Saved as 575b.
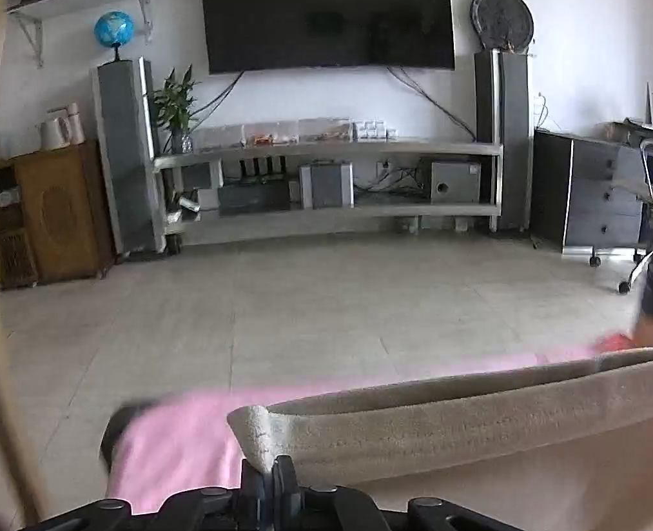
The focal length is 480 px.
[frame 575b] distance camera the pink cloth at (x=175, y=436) 0.44 metres
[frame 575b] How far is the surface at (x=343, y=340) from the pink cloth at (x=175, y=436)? 1.01 metres
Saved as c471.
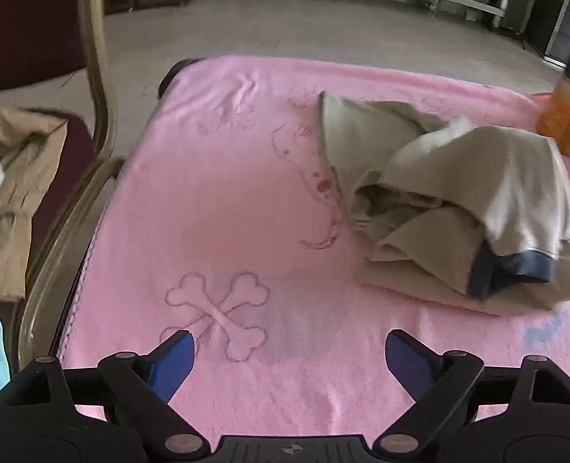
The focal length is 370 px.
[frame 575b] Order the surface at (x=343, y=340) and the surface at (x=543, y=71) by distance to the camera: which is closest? The surface at (x=343, y=340)
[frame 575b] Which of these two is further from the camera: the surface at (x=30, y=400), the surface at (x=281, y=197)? The surface at (x=281, y=197)
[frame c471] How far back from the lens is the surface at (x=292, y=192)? 0.36 metres
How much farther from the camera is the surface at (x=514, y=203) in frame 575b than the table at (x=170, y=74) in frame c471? 1.81 metres
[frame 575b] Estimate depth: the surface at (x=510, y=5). 2.14 metres
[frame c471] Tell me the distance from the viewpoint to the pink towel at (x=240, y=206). 0.35 metres
